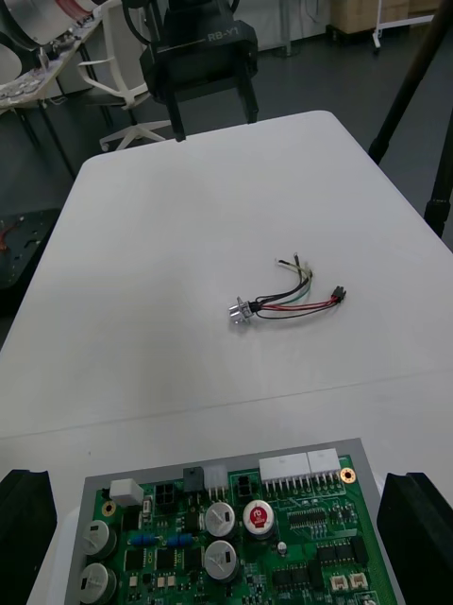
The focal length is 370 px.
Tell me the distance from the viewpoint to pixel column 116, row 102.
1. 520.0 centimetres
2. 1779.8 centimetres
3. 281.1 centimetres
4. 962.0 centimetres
3. 281.1 centimetres
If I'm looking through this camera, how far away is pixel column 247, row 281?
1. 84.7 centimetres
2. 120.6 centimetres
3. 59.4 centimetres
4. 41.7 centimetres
3. 59.4 centimetres
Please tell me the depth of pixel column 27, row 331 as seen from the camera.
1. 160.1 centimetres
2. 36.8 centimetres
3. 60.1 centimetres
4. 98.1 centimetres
3. 60.1 centimetres
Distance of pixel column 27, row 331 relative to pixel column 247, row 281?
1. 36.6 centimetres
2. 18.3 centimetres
1. 36.6 centimetres
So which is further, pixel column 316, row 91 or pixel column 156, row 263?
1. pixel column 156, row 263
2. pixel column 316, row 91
2. pixel column 316, row 91
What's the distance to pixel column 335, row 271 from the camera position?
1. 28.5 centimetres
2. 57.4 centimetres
2. 57.4 centimetres
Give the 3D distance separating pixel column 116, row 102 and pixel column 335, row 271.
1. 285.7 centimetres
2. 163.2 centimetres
1. 285.7 centimetres
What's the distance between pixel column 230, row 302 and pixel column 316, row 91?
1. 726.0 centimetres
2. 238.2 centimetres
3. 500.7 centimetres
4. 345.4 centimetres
4. 345.4 centimetres
